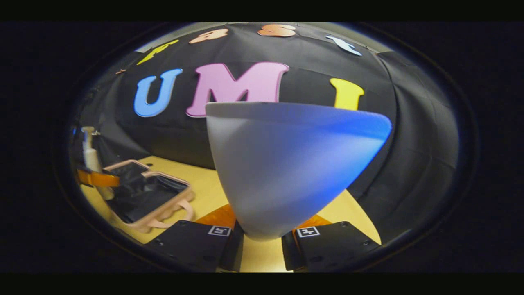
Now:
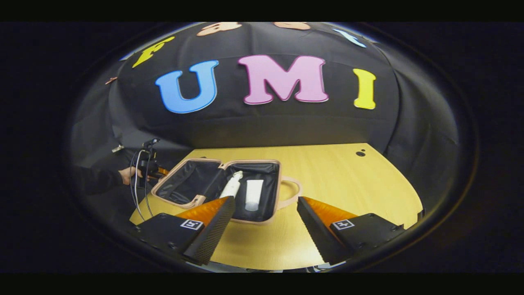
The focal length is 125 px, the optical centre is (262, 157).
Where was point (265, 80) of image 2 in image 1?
[210, 90]
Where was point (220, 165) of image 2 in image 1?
[144, 172]
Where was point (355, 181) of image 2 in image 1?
hidden
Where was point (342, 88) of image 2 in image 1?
[308, 102]
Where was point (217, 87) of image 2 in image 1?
[171, 96]
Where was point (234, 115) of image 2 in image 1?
[178, 127]
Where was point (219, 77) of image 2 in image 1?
[176, 85]
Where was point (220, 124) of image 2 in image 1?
[167, 135]
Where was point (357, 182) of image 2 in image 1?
hidden
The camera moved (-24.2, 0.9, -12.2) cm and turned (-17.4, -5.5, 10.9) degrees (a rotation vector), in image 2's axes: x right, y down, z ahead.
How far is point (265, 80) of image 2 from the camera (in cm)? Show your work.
Match in image 1: (210, 90)
Lens distortion: too large to triangulate
Depth by eye ≈ 41.3 cm
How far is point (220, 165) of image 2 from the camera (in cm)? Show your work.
Match in image 1: (144, 172)
Lens distortion: too large to triangulate
Depth by eye ≈ 47.2 cm
